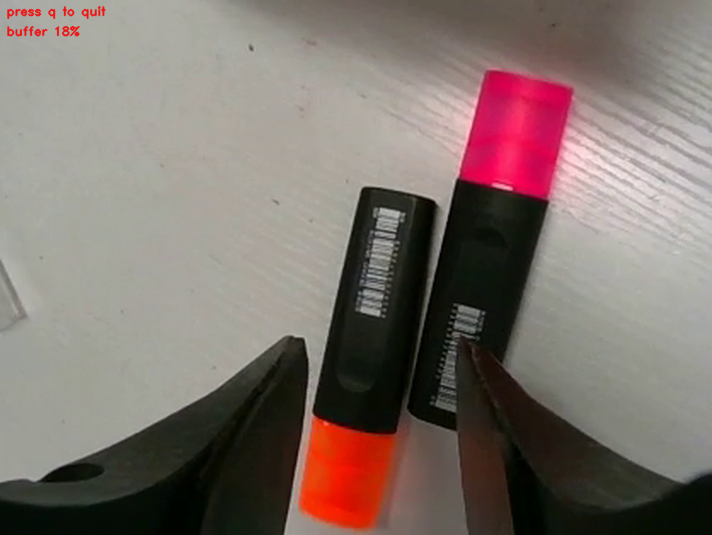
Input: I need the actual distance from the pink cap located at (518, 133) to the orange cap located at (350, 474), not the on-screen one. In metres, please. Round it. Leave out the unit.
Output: 0.11
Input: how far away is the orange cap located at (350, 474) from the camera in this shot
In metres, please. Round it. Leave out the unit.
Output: 0.21
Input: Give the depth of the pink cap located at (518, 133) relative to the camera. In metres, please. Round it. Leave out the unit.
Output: 0.18
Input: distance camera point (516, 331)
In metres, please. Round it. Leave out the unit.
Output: 0.20
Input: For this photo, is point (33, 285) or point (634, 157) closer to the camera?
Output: point (634, 157)
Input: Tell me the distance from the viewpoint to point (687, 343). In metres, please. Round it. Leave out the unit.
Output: 0.18
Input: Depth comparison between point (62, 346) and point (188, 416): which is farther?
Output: point (62, 346)
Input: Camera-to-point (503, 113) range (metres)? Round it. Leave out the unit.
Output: 0.18
